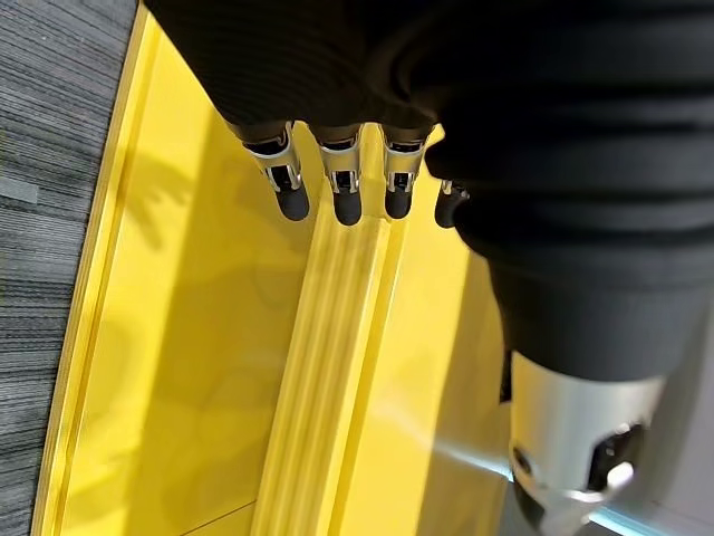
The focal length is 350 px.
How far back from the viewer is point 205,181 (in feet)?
1.42

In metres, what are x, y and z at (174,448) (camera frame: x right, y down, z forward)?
(-0.239, 0.201, 0.441)

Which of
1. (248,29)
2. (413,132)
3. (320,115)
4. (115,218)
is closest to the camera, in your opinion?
(248,29)

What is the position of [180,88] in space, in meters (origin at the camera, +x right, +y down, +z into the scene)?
(-0.214, -0.231, 0.407)

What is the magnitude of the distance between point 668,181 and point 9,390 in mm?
622

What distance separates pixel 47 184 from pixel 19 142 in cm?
5.1

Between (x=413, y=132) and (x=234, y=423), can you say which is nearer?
(x=413, y=132)

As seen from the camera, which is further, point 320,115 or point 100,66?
point 100,66

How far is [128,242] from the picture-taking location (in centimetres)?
38.2

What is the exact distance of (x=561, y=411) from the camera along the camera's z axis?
0.06 m

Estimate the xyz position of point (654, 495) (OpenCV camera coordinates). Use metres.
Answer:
(0.519, 0.371, 0.623)

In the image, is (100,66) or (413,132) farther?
(100,66)

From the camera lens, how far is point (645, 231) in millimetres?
47

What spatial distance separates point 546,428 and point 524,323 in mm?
21

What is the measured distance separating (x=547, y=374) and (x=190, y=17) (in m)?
0.09

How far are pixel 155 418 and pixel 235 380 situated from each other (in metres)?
0.10

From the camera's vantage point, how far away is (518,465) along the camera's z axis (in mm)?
74

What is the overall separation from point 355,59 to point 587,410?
0.240 ft

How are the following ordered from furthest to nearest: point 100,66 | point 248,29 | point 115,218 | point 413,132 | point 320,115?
point 100,66
point 115,218
point 413,132
point 320,115
point 248,29

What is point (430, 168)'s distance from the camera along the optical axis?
0.07m

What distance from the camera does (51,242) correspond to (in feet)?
1.44

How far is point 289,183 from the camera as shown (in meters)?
0.15

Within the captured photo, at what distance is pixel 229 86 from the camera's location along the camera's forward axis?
77 mm
